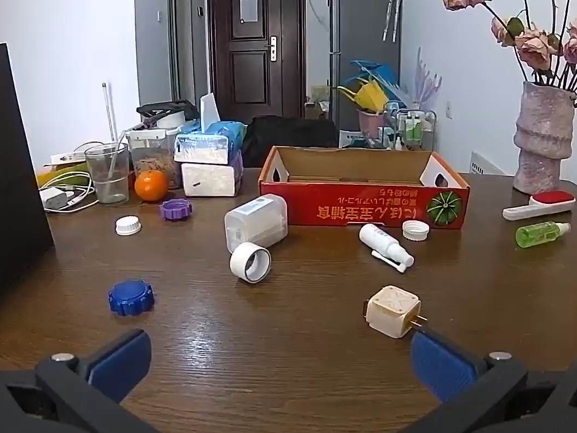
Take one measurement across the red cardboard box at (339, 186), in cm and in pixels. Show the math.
True size ≈ 33.3 cm
Edge pixels: (259, 185), (469, 190)
Apparent size = √((469 - 259)² + (190 - 185)²) = 210 px
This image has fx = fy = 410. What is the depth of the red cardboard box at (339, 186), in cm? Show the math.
Depth = focal length × true size / apparent size = 410 × 33.3 / 210 = 65.0 cm
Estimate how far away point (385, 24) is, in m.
2.971
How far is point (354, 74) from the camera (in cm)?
309.5
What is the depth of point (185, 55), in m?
4.014
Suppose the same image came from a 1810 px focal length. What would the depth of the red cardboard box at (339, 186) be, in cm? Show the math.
Depth = focal length × true size / apparent size = 1810 × 33.3 / 210 = 287.0 cm
